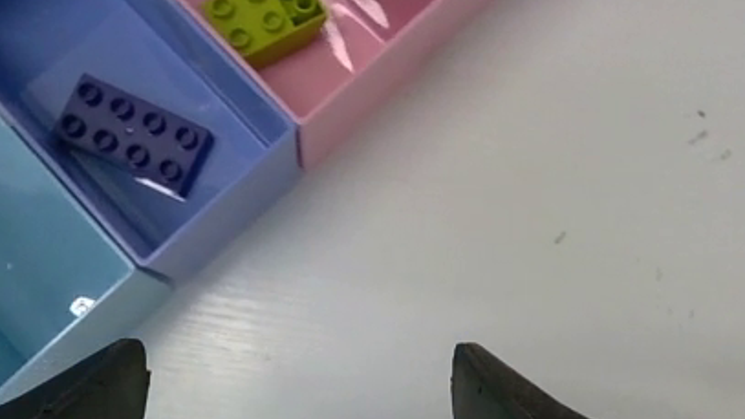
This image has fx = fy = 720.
1. Sweeping your eyes across from the left edge, would the dark purple lego at (163, 149) be seen after or before the midpoint?
before
2. If I add a logo on one half, which half keeps it off the dark purple lego at (163, 149), left or right?
right
